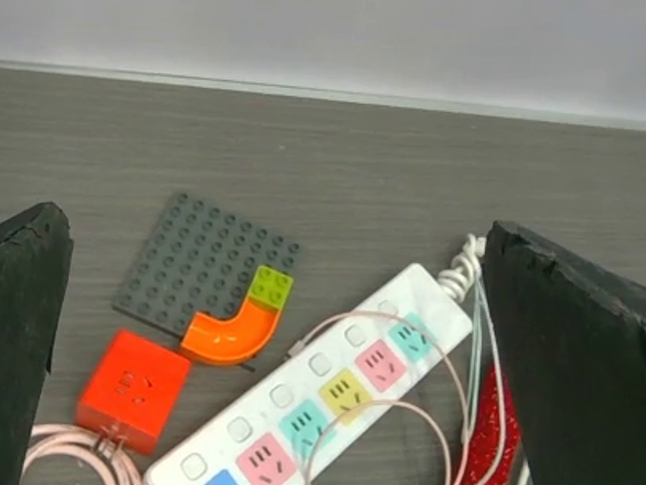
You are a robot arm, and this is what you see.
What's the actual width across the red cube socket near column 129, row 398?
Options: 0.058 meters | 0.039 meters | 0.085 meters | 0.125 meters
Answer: 0.058 meters
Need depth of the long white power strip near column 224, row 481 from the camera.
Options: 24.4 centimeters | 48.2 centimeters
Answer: 48.2 centimeters
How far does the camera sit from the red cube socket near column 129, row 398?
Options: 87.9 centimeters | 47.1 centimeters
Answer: 47.1 centimeters
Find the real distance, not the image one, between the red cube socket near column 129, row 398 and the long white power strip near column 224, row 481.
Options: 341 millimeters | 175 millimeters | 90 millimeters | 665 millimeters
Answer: 90 millimeters
